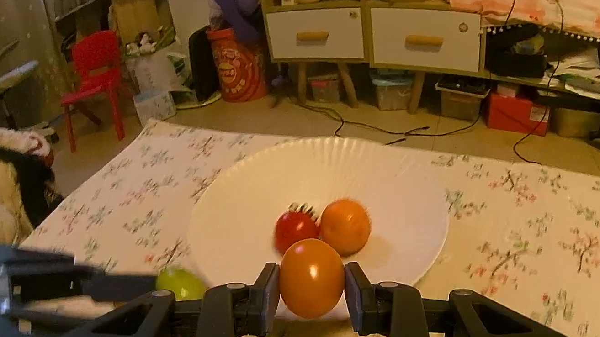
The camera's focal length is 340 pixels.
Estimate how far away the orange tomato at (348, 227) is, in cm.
26.9
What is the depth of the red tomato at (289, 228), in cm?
27.8
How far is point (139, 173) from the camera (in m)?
0.434
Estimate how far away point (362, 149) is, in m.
0.333
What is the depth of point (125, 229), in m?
0.341
